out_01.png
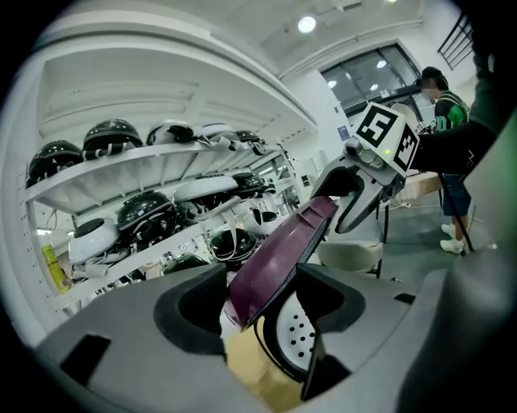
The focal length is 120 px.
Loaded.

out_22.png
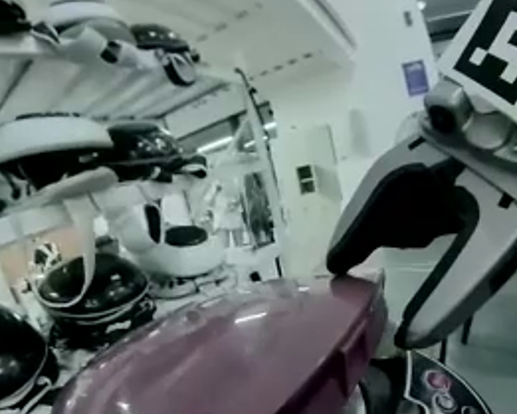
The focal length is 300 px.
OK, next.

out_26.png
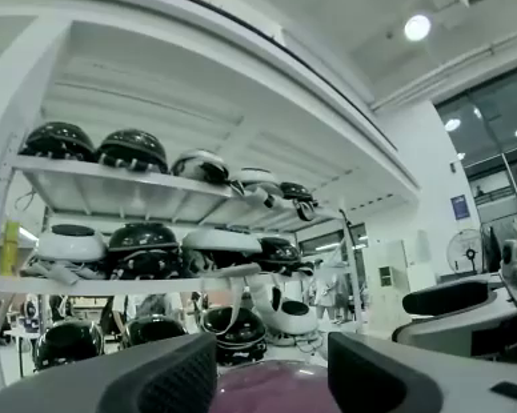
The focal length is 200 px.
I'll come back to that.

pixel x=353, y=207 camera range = 4.495 m.
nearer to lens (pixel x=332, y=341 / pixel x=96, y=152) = Pixel x=332, y=341.
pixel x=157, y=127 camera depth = 1.834 m.
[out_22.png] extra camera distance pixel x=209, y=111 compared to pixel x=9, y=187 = 4.602 m.
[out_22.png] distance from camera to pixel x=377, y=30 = 3.918 m.
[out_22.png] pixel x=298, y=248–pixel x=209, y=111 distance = 2.762 m.
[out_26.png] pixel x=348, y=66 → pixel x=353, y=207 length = 3.150 m.
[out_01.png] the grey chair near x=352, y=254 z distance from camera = 0.632 m.
